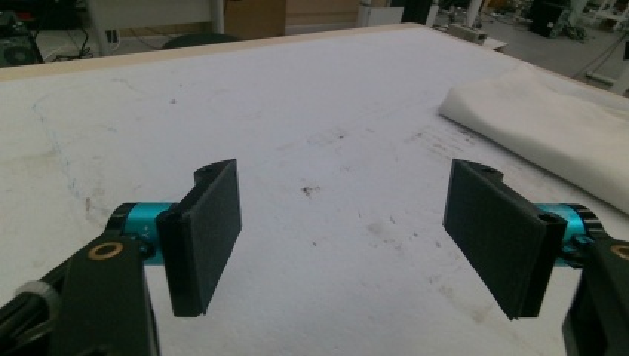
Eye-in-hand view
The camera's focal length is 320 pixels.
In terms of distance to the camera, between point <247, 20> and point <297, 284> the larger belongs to point <247, 20>.
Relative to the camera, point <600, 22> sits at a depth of 415.7 centimetres.
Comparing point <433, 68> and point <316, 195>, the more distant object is point <433, 68>.
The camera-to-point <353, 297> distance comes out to 15.8 centimetres.
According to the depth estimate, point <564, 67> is 296.9 centimetres from the camera.
